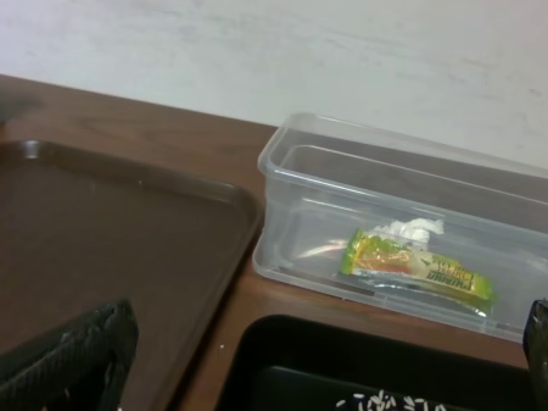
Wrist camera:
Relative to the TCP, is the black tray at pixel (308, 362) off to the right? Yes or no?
no
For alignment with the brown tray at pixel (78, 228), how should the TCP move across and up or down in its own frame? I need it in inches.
8.5 inches left, 4.0 inches down
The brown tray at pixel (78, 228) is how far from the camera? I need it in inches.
13.5 inches
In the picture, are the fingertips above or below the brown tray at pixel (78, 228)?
below
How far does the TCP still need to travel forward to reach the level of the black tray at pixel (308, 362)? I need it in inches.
4.7 inches
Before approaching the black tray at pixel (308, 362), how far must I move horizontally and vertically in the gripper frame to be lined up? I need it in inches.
0.5 inches left, 5.6 inches down
